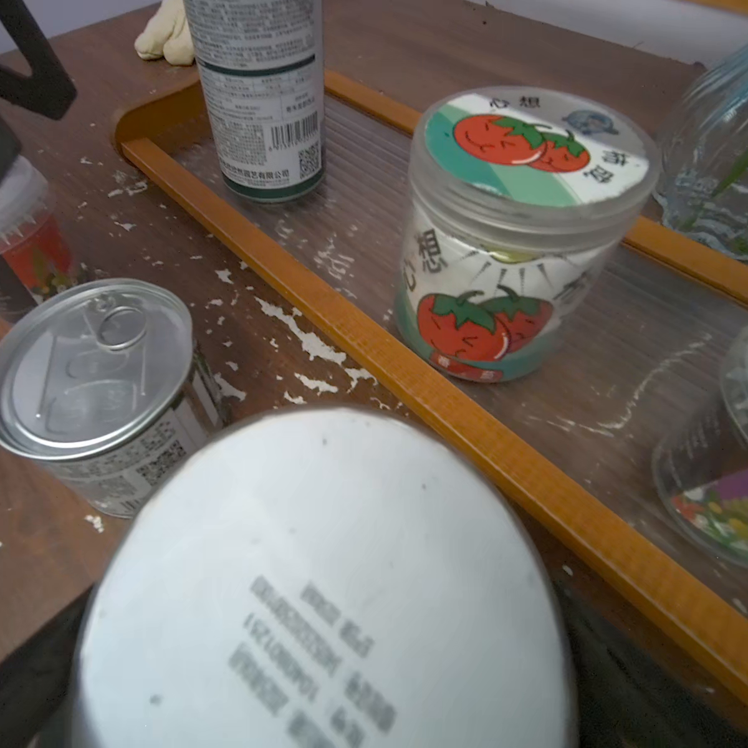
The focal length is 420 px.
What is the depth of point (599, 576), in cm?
16.4
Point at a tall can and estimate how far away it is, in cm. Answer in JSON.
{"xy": [261, 98], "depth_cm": 22.4}
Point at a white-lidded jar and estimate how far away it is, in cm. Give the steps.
Location: (326, 584)
Edges: (103, 577), (546, 577)
Span in pixels = 546 - 103 = 443 px
Actual span ≈ 7.5 cm
Distance from the camera = focal length · actual span / span in pixels = 420 · 7.5 / 443 = 7.1 cm
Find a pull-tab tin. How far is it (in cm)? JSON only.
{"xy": [86, 381], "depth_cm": 14.9}
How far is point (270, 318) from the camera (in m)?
0.242
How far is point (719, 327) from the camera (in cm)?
22.3
